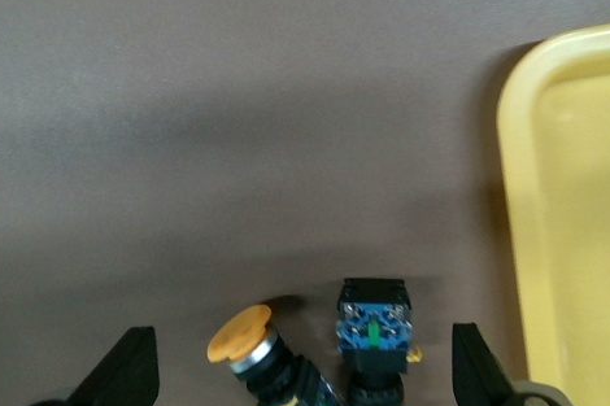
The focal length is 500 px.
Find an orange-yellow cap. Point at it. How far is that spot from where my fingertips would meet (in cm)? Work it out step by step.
Where the fingertips would meet: at (304, 334), depth ≈ 16.4 cm
Orange-yellow cap: at (244, 331), depth ≈ 25.1 cm
Forward = object depth − fingertip depth = 25.1 − 16.4 = 8.7 cm
Right of the fingertips ≈ -3.6 cm
Down from the fingertips ≈ 3.1 cm
Distance = √(forward² + right² + down²) = √(8.7² + (-3.6)² + 3.1²) = 9.9 cm
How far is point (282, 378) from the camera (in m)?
0.26
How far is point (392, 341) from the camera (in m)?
0.24
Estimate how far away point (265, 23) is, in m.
0.25
